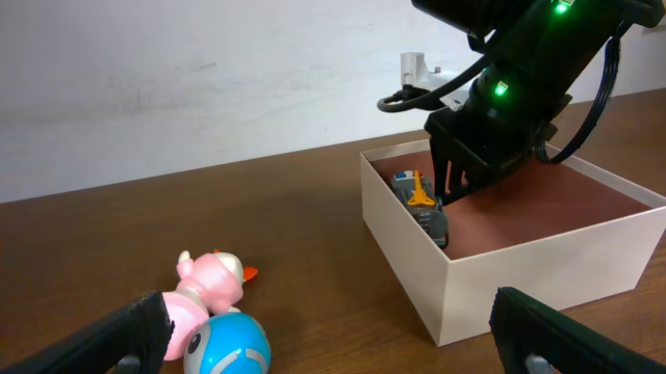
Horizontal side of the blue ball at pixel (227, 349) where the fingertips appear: right
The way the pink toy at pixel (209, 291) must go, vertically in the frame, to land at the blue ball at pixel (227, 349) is down.
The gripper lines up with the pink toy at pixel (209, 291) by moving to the left.
